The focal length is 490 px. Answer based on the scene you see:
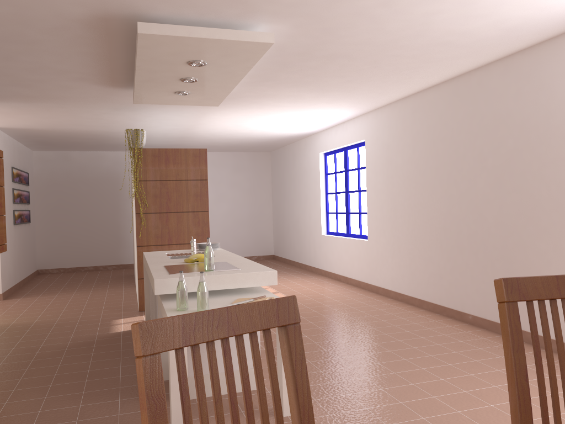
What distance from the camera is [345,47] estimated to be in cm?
393

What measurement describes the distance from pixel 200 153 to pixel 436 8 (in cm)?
369

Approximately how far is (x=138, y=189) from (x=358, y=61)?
10.3ft

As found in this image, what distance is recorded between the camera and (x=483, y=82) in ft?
15.2

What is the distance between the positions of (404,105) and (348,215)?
230cm

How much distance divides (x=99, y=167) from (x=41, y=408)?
7.83 meters

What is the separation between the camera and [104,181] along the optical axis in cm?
1030

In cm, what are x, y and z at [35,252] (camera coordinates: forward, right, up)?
(977, -493, -80)

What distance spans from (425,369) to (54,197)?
8.70m

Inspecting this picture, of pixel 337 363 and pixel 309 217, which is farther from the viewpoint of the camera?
pixel 309 217

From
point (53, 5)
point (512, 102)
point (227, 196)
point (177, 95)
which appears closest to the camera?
point (53, 5)

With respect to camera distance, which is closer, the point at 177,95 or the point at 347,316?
the point at 177,95

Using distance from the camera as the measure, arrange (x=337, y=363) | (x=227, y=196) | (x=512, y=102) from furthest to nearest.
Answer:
(x=227, y=196)
(x=512, y=102)
(x=337, y=363)

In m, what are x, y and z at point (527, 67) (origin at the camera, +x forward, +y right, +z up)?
(4.11, 2.06, 1.22)

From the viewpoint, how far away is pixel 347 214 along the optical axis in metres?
7.76

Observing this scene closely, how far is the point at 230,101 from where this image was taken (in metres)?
5.83

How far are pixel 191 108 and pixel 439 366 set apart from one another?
4189mm

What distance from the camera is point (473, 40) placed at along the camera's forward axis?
386 cm

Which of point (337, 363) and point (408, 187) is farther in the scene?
point (408, 187)

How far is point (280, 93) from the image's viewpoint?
5479 millimetres

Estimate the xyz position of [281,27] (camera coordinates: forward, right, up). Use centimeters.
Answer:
(345, -1, 130)

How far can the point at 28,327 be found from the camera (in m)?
5.33

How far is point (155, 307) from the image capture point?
161 inches
